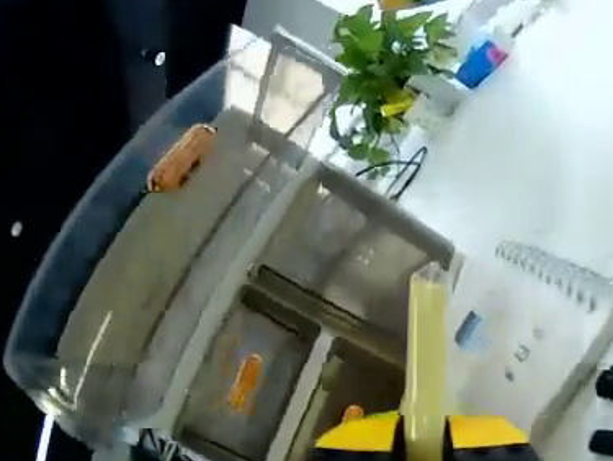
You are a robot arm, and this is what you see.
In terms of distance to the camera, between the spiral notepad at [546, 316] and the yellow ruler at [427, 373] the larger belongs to the spiral notepad.
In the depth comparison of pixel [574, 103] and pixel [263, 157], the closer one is pixel [263, 157].
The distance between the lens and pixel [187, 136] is 13.9 cm.
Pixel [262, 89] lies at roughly 16.6 cm from the camera.
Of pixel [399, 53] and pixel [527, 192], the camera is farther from pixel [399, 53].
